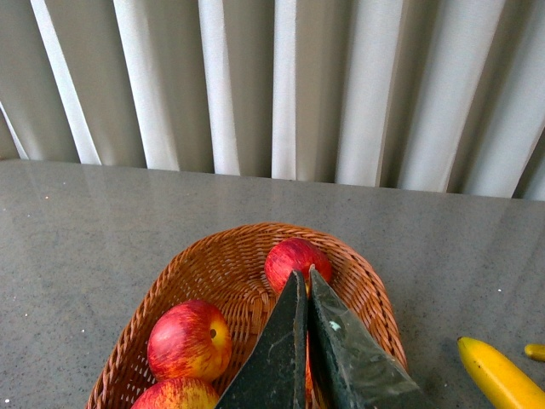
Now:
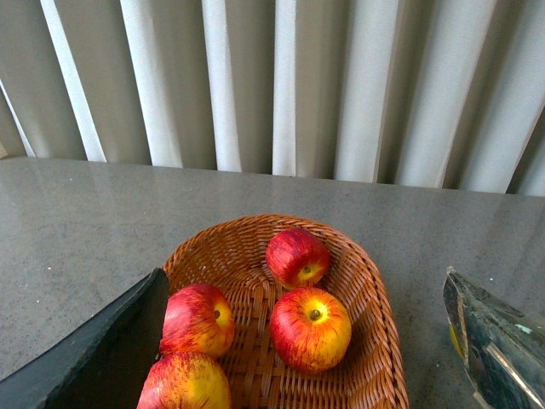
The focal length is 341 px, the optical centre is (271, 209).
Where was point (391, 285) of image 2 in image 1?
[395, 297]
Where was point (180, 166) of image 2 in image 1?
[176, 169]
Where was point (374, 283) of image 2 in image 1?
[378, 298]
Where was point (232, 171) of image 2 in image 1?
[230, 175]
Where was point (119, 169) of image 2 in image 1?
[114, 173]
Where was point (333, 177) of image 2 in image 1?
[334, 181]
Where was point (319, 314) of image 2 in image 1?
hidden
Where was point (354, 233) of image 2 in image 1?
[357, 240]
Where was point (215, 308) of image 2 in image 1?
[211, 326]
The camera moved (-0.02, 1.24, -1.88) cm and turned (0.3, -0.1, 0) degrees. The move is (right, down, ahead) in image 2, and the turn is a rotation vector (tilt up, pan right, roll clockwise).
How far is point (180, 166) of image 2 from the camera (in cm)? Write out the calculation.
Match in image 1: (176, 169)
Lens distortion: small
Corrected for the turn = (176, 169) rotated by (-0.3, 0.1, 0) degrees = (177, 171)
Shift in y = 171 − 166 = 5 px, too small to triangulate
Depth ≈ 71.9 cm
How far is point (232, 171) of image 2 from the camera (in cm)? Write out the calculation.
Match in image 1: (230, 175)
Lens distortion: small
Corrected for the turn = (230, 175) rotated by (-0.3, 0.1, 0) degrees = (231, 177)
Shift in y = 177 − 171 = 6 px, too small to triangulate
Depth ≈ 71.6 cm
